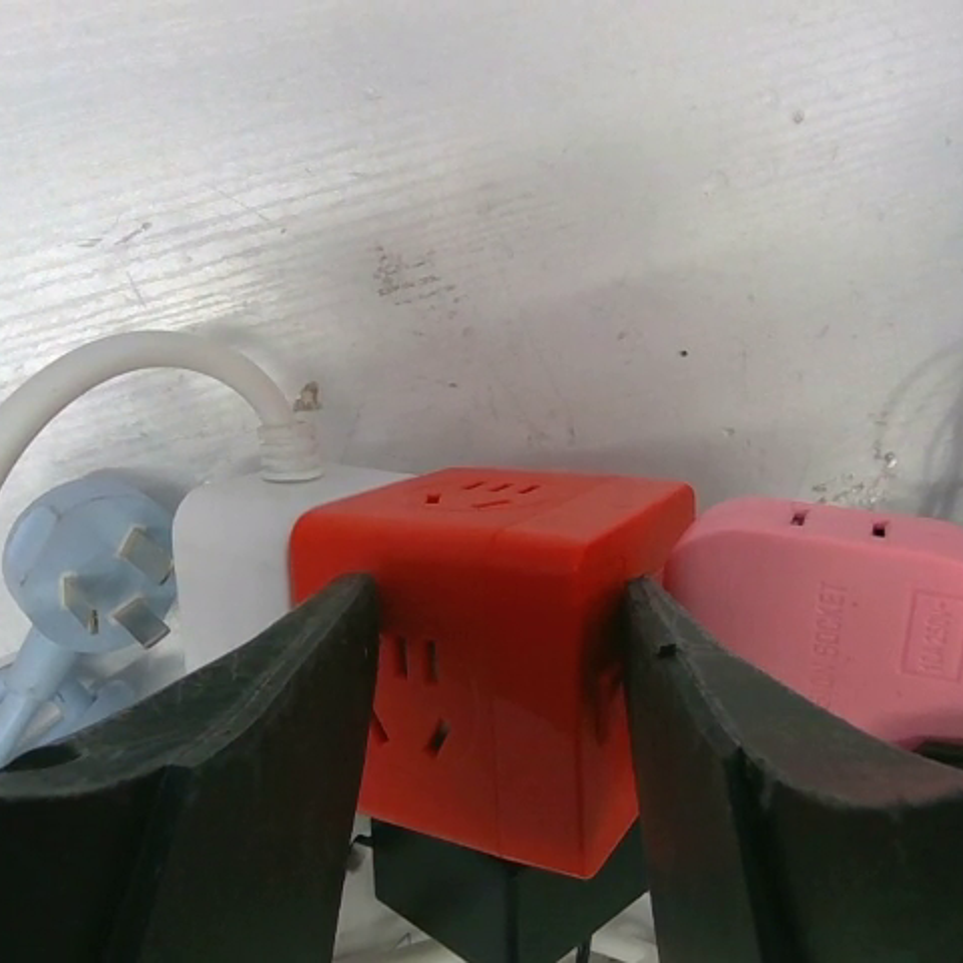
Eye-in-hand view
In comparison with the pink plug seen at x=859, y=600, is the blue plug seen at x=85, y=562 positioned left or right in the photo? left
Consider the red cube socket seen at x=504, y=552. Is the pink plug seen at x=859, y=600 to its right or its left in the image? right
